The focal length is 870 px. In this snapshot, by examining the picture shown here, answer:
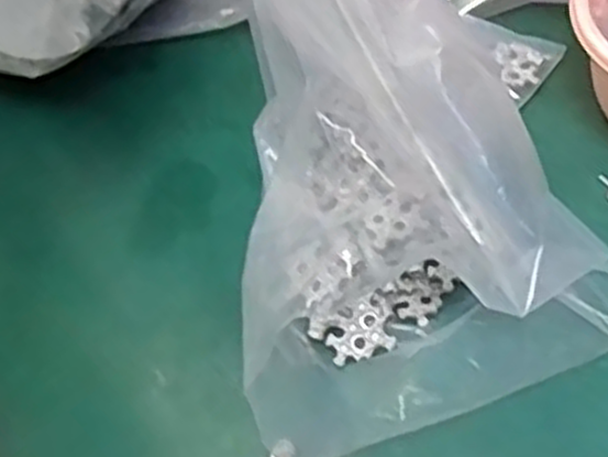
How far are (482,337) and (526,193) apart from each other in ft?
0.25

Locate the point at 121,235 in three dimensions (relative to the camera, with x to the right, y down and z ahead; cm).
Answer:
(-10.9, 0.3, 54.0)

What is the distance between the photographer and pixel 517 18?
60.5 cm

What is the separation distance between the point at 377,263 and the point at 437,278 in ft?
0.11

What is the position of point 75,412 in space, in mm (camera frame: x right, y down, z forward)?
(-118, 94, 473)

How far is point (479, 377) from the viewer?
42.2 cm

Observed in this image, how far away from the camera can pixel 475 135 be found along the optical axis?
412 millimetres

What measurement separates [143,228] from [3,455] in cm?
14.7

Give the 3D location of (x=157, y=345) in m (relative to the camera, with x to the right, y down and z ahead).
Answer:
(-0.080, 0.064, 0.497)

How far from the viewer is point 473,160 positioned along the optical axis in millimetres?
413

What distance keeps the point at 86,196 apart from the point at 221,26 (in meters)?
0.16

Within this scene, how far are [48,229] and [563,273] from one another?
30.8cm

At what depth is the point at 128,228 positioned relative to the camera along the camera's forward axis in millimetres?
542

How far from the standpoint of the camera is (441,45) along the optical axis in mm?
406

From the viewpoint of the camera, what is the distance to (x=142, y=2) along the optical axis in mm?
594

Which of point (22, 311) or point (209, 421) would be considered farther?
point (22, 311)

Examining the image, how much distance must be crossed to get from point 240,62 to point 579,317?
0.29 m

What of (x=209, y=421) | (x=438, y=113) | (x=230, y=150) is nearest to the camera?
(x=438, y=113)

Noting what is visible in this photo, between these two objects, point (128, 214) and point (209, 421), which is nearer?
point (209, 421)

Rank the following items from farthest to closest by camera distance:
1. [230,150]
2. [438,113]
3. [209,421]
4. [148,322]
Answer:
1. [230,150]
2. [148,322]
3. [209,421]
4. [438,113]

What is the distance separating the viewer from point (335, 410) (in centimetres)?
42.8

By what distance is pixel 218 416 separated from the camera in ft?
1.51

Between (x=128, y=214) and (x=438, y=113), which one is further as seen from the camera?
(x=128, y=214)
